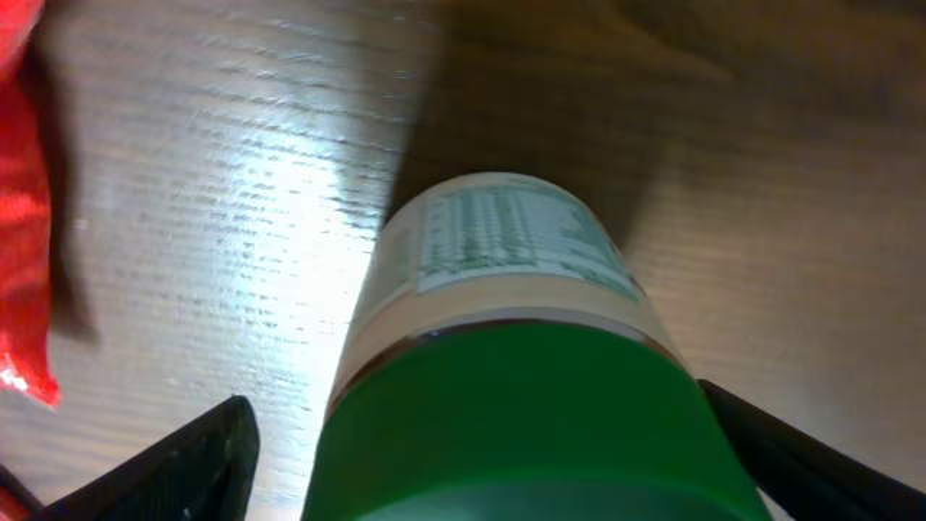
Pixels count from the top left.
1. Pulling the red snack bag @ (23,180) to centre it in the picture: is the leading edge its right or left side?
right
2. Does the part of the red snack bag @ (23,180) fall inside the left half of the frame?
yes
